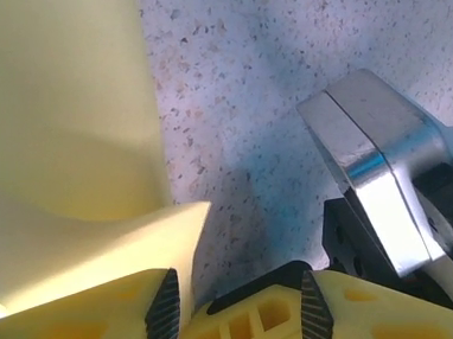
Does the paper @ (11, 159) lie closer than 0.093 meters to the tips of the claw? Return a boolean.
true
